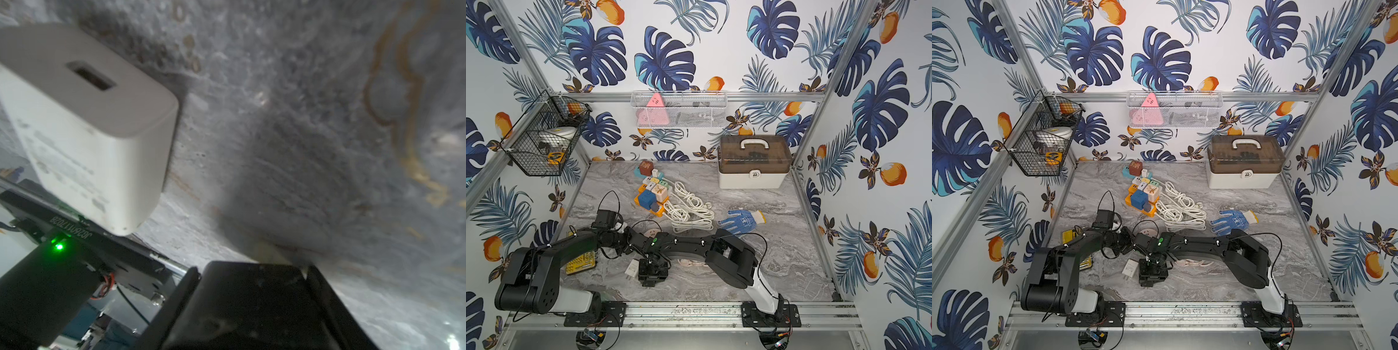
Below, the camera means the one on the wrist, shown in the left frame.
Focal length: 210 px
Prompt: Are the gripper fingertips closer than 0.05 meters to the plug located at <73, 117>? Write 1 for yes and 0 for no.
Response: 0

